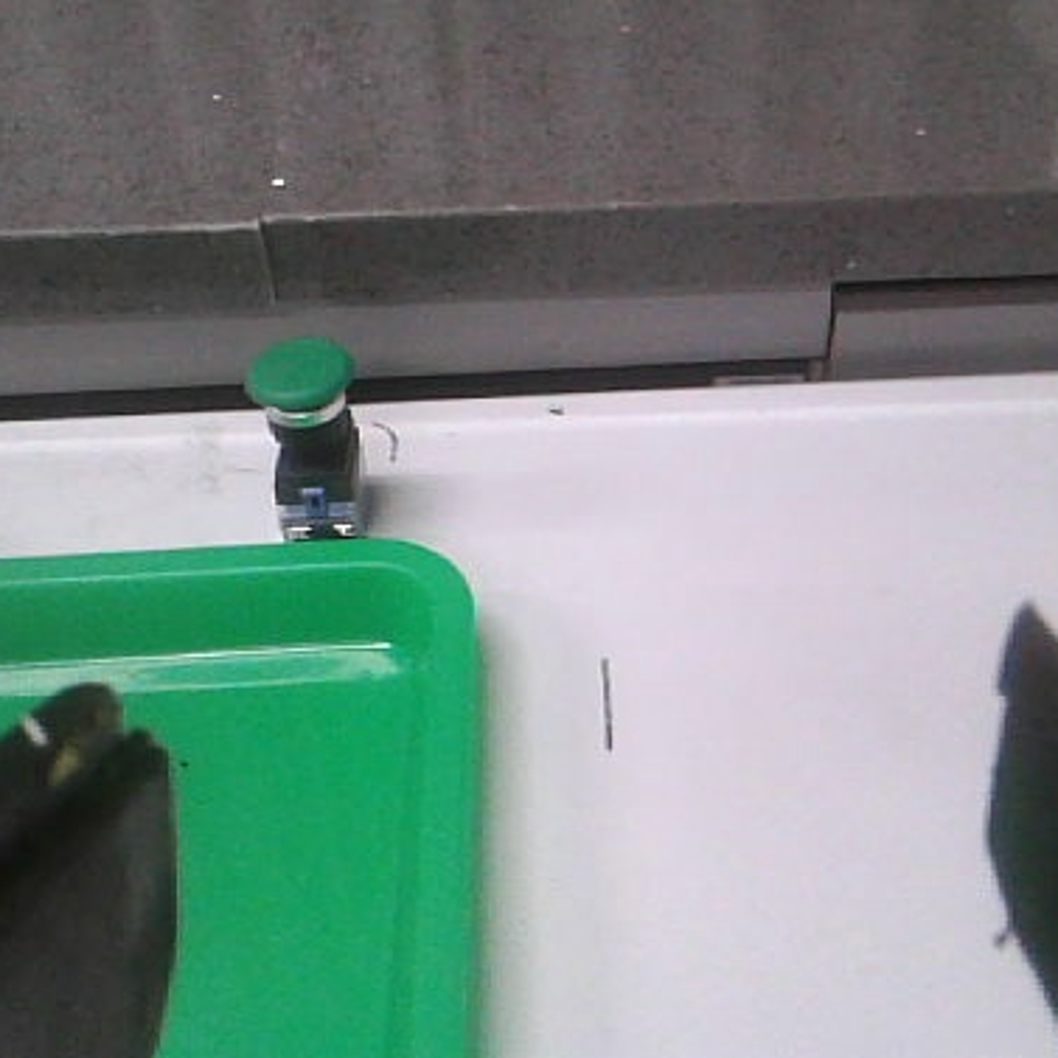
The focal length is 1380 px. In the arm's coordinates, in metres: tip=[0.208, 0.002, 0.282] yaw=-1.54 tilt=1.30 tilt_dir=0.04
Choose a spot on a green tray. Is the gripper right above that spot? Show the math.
Green tray: at (304, 677)
Spot straight below the gripper: below the image
Error right in the image ≈ -0.106 m
Error up in the image ≈ 0.250 m
Image right, in the arm's axes = (cos(yaw), sin(yaw)) = (cos(-1.54), sin(-1.54)) = (0.031, -1.000)
Image up, in the arm's axes = (-sin(yaw), cos(yaw)) = (1.000, 0.031)
Move = error right × image right + error up × image up = -0.106 × (0.031, -1.000) + 0.250 × (1.000, 0.031) = (0.247, 0.114) m
Goal = tip + move = (0.208, 0.002) + (0.247, 0.114) = (0.455, 0.116) m
Length of the move = √(0.247² + 0.114²) = 0.272 m
Lined up (within 0.02 m)? 0.272 ≥ 0.02, so no
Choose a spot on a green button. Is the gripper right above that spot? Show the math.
Green button: at (304, 371)
Spot straight below the gripper: below the image
Error right in the image ≈ -0.102 m
Error up in the image ≈ 0.324 m
Image right, in the arm's axes = (cos(yaw), sin(yaw)) = (cos(-1.54), sin(-1.54)) = (0.031, -1.000)
Image up, in the arm's axes = (-sin(yaw), cos(yaw)) = (1.000, 0.031)
Move = error right × image right + error up × image up = -0.102 × (0.031, -1.000) + 0.324 × (1.000, 0.031) = (0.321, 0.112) m
Goal = tip + move = (0.208, 0.002) + (0.321, 0.112) = (0.529, 0.114) m
Length of the move = √(0.321² + 0.112²) = 0.340 m
Lined up (within 0.02 m)? 0.340 ≥ 0.02, so no
